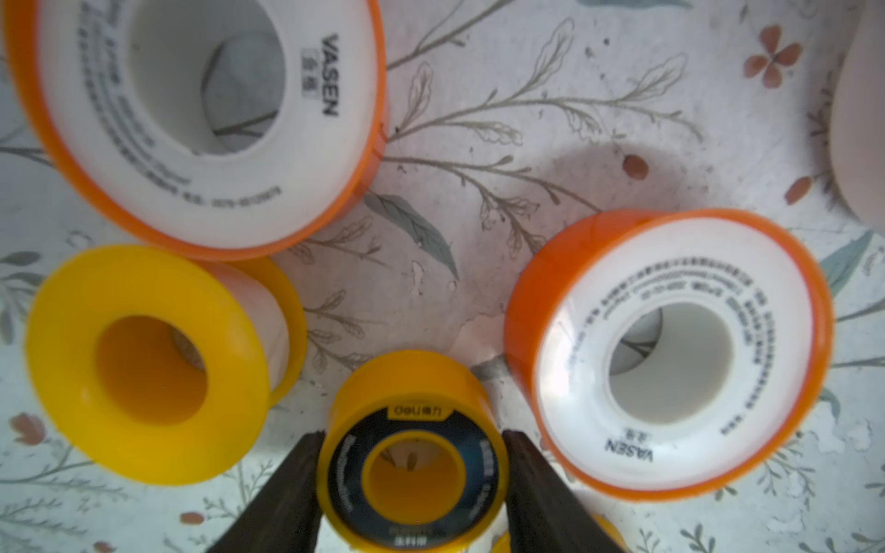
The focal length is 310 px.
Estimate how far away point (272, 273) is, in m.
0.09
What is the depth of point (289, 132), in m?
0.06
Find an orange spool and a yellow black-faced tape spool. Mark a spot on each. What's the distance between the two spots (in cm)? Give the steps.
Orange spool: pixel (668, 429), depth ≈ 7.8 cm
Yellow black-faced tape spool: pixel (413, 398), depth ≈ 7.6 cm
Difference in the image plane ≈ 6.5 cm
Depth difference = 7.8 - 7.6 = 0.2 cm
Distance = √(difference in the image plane² + depth difference²) = √(6.5² + 0.2²) = 6.5 cm
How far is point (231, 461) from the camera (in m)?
0.08
